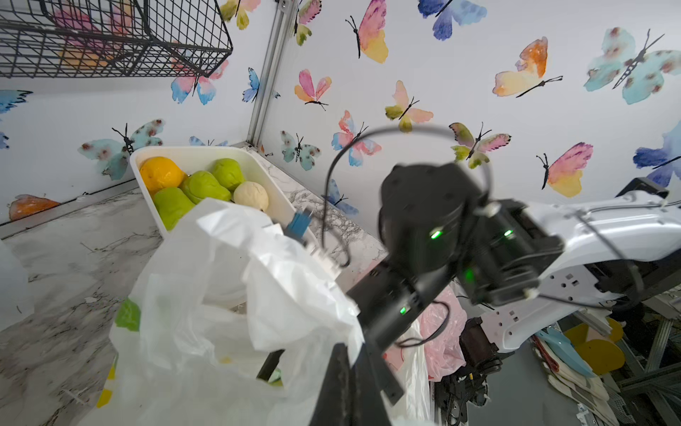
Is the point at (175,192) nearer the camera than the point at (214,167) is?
Yes.
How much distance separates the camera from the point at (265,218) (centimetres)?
12.6
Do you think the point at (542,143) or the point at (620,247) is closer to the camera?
point at (620,247)
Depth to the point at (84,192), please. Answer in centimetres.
43.3
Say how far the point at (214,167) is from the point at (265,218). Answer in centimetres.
50.4
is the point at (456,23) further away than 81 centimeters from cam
No.
